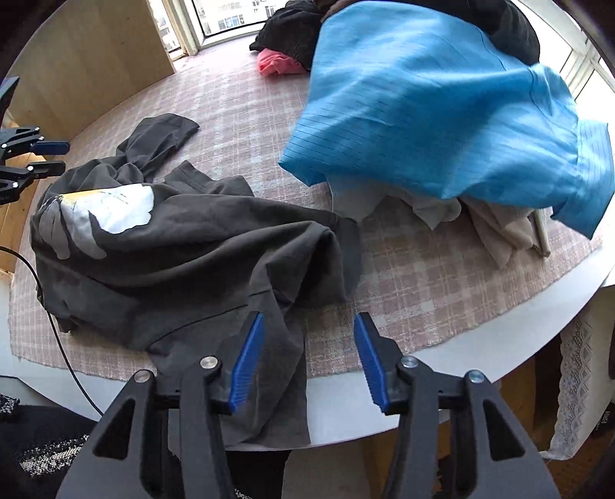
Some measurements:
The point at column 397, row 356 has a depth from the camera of 81 millimeters.
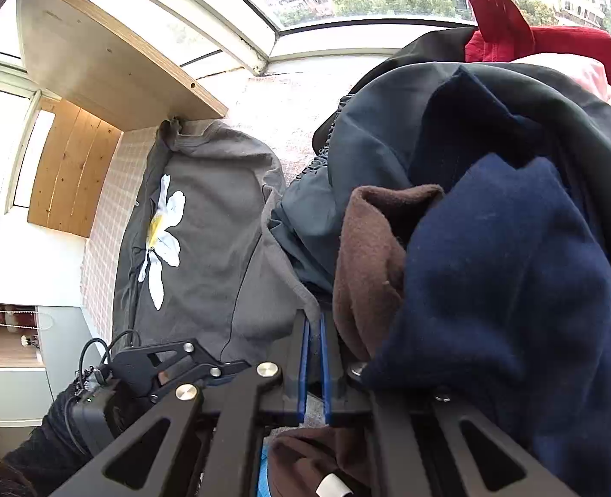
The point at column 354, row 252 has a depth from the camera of 80 millimeters.
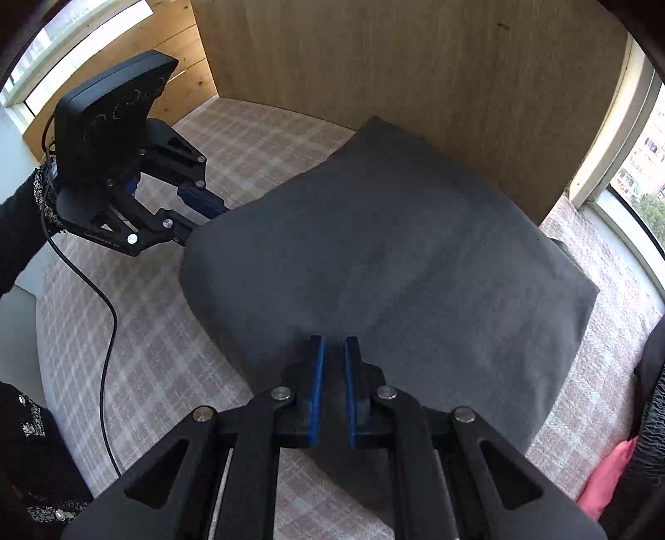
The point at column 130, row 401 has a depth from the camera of 179 millimeters.
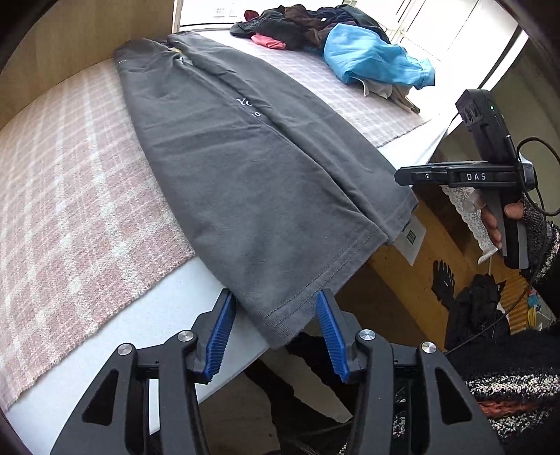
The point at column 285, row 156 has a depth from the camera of 187 millimeters.
